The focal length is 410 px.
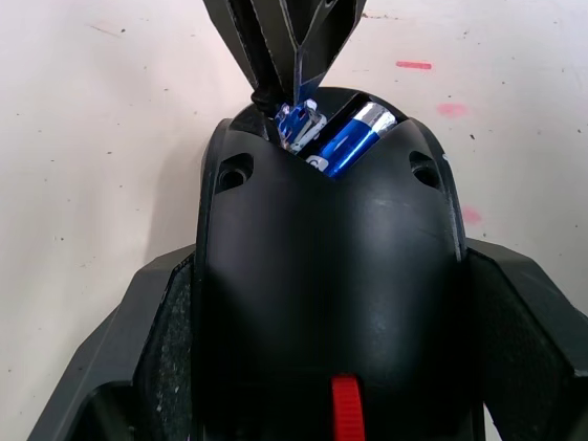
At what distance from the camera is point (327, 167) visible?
89mm

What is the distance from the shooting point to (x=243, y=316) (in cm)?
7.5

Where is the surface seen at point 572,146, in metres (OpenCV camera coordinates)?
(0.083, -0.022, 0.123)

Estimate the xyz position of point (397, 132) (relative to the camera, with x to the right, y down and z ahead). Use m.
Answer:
(0.024, -0.020, 0.096)

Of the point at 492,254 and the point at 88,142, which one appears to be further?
the point at 88,142

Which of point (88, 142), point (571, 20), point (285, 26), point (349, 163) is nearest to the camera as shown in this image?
point (285, 26)

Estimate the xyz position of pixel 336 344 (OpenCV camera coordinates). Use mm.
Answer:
(8, 22, 73)

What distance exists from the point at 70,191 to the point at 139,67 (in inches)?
1.79

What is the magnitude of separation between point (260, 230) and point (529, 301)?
47mm

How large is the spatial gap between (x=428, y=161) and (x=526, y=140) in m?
0.050

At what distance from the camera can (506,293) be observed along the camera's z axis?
0.223 ft

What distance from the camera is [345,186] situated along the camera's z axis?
86mm

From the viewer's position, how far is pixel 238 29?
69 mm

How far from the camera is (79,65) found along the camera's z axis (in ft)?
0.412

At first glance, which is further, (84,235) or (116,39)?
(116,39)

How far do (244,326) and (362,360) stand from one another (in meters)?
0.021

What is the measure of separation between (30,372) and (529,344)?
0.097 meters

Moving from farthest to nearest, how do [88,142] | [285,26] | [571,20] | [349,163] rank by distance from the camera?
[571,20] → [88,142] → [349,163] → [285,26]

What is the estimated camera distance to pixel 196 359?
7.5 cm

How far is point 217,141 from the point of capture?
94 millimetres

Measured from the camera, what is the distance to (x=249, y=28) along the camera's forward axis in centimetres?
7.0

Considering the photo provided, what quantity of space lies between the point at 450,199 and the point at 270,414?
57 millimetres
